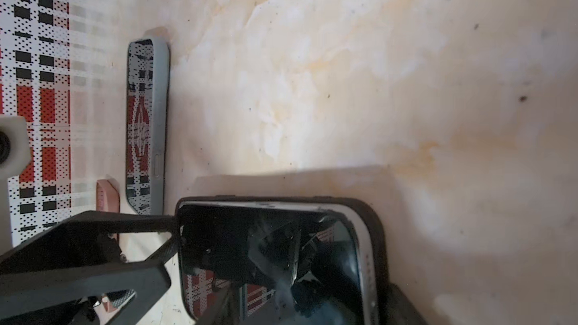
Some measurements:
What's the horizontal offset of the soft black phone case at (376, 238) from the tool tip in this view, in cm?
In the left-right direction, the soft black phone case at (376, 238) is displaced from the claw by 2.6 cm right.
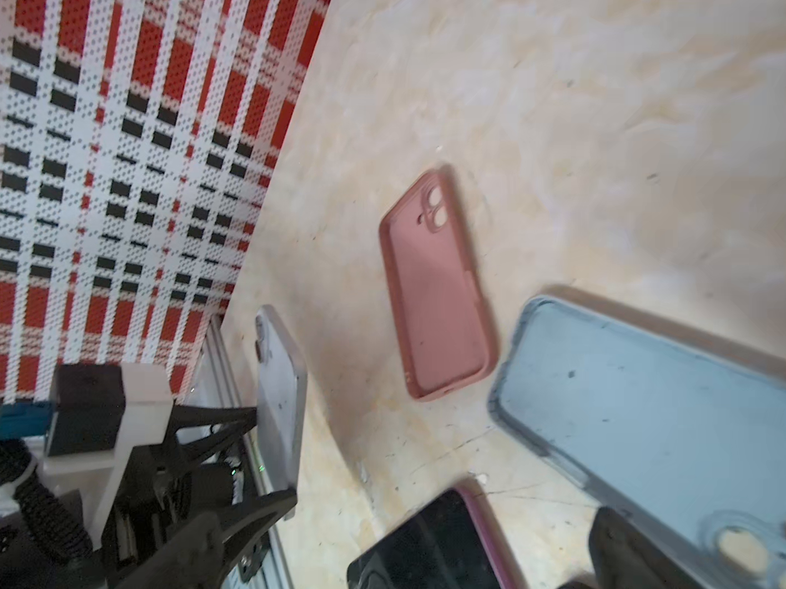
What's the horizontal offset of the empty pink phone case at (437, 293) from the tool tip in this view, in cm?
In the left-right direction, the empty pink phone case at (437, 293) is displaced from the claw by 2.9 cm right.
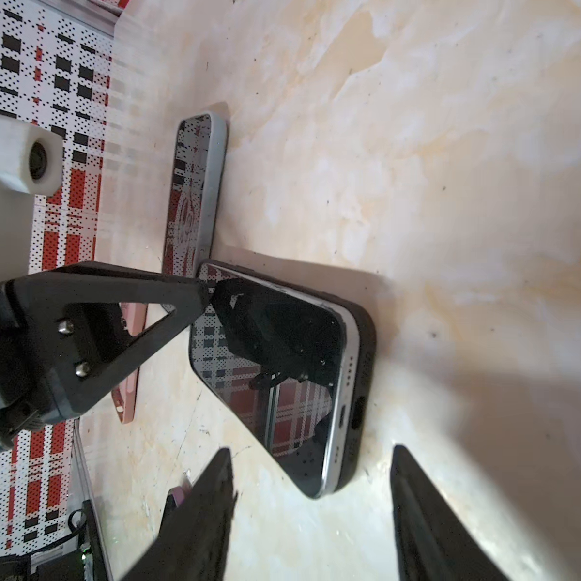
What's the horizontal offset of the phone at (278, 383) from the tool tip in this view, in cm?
In the left-right direction, the phone at (278, 383) is displaced from the claw by 1.1 cm left.
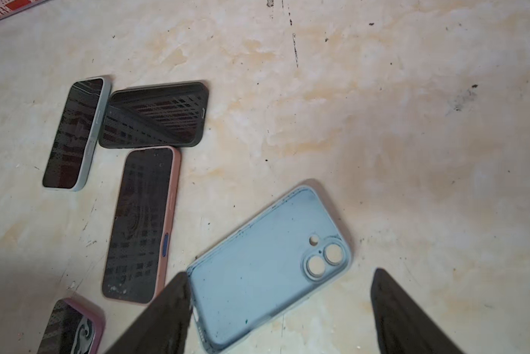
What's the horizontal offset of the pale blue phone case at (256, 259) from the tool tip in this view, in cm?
In the left-right direction, the pale blue phone case at (256, 259) is displaced from the claw by 1.8 cm left.
